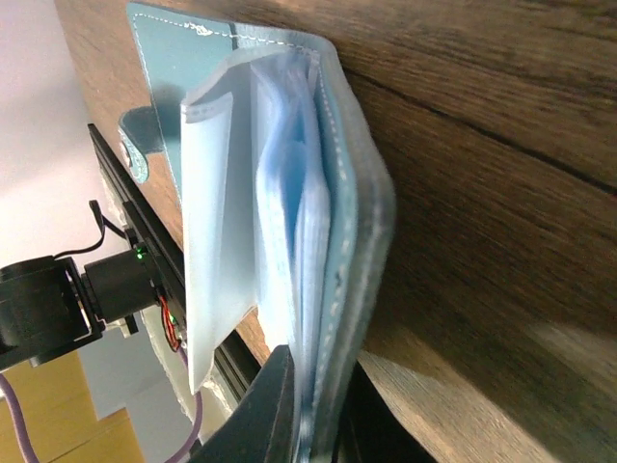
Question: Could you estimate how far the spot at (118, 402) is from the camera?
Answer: 3.362 m.

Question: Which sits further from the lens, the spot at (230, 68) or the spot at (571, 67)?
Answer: The spot at (230, 68).

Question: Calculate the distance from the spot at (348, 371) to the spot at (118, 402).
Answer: 4.007 m.

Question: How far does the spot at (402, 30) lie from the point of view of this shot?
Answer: 0.071 m.

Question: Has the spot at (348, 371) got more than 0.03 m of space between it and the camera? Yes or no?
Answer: Yes.

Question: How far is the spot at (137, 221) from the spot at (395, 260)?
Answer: 0.375 m.

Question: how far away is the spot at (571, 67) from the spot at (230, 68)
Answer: 0.063 m.

